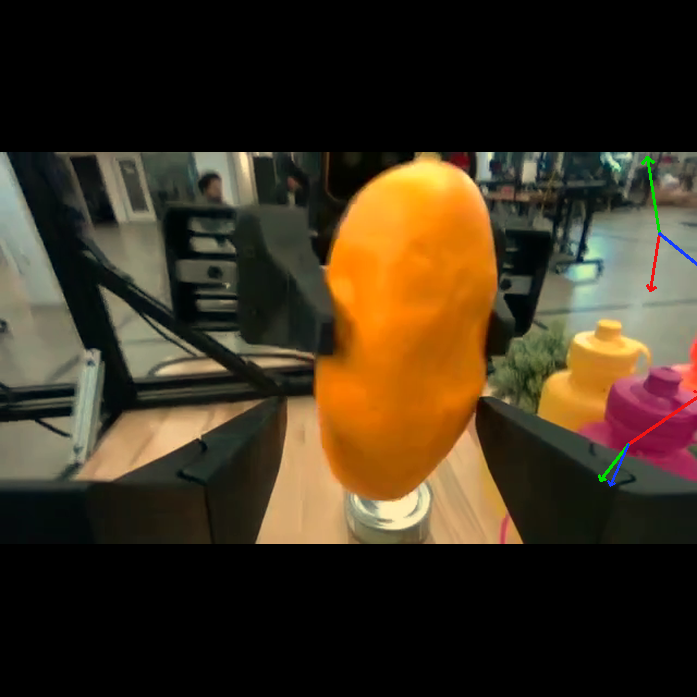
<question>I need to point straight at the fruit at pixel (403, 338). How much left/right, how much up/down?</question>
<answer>Move 0.3 centimetres to the right and 2.7 centimetres up.</answer>
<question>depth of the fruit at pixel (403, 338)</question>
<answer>It's 8.8 centimetres away.</answer>
